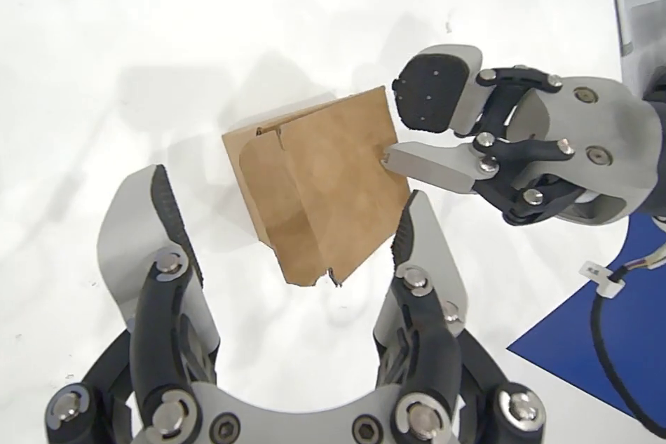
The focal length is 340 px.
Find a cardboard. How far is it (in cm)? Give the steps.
Position in the image: (323, 202)
Edges: (302, 110), (349, 274)
Size in pixels = sqrt((349 - 302)^2 + (274 - 110)^2) = 171 px
Real size ≈ 8.2 cm
Depth = focal length * real size / size in pixels = 340 * 8.2 / 171 = 16.3 cm
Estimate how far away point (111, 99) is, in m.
0.204
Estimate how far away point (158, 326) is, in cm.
7.6
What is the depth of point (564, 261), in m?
0.410
